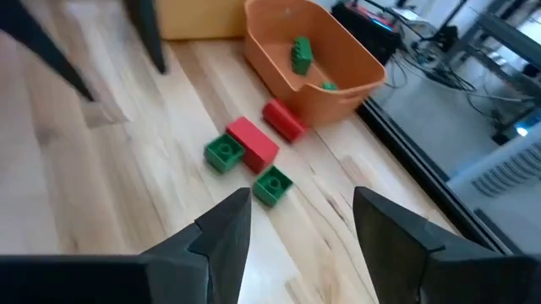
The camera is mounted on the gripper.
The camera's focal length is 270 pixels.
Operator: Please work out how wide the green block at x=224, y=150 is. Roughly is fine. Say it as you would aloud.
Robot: four centimetres
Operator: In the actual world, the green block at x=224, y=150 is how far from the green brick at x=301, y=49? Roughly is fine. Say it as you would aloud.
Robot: twenty-three centimetres
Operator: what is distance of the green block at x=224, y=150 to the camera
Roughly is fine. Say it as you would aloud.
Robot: thirty-one centimetres
